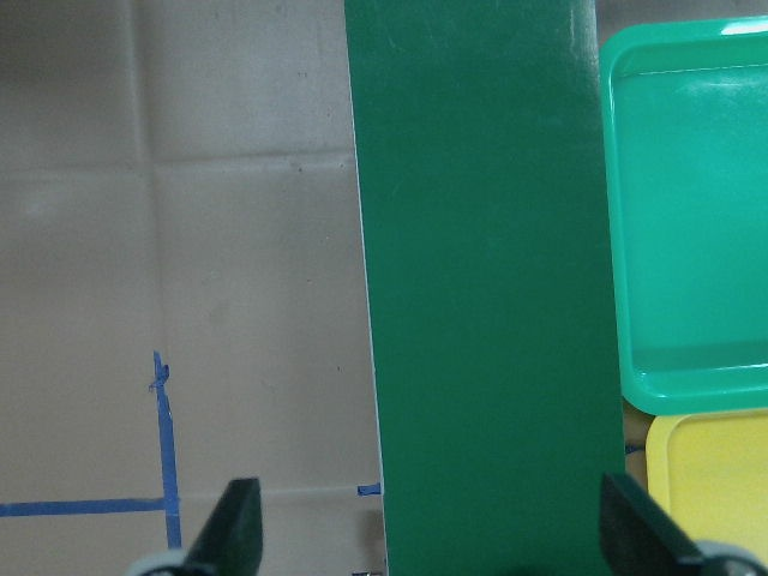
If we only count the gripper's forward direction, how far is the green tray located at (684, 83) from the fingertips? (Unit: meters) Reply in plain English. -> In the gripper's forward direction, the gap from the tips to the green tray located at (684, 83) measures 0.254 meters.
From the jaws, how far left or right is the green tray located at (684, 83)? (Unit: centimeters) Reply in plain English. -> The left/right displacement of the green tray located at (684, 83) relative to the tool tip is 20.1 centimeters to the right.
